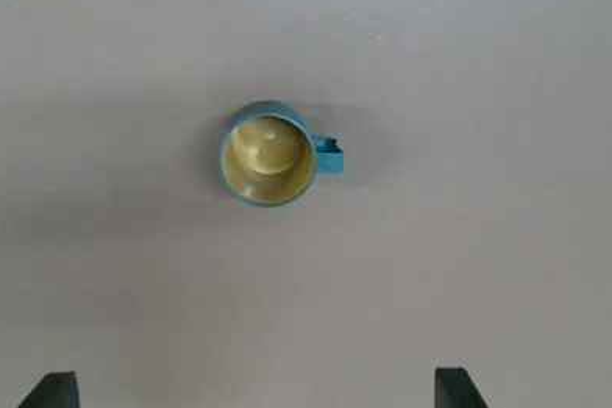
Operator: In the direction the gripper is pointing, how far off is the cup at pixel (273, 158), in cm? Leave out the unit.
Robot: 43.5
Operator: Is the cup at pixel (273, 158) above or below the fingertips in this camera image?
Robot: above
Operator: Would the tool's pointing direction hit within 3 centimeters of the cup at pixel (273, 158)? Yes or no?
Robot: yes
